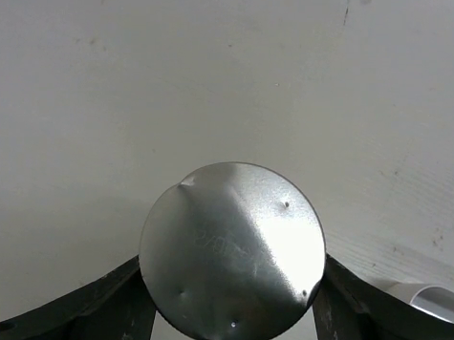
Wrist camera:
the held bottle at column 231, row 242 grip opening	6 cm
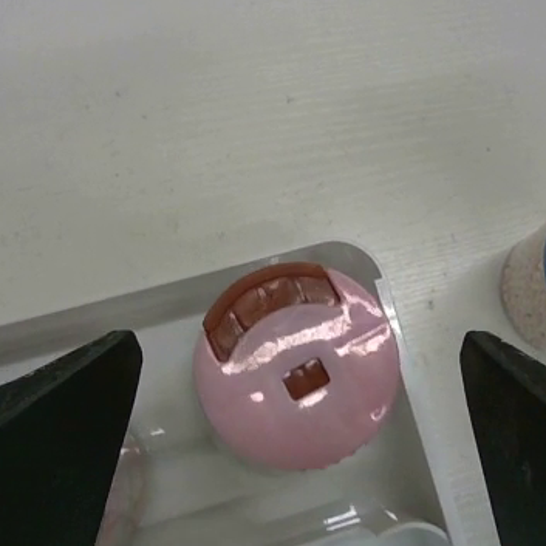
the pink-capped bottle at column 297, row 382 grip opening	5 cm
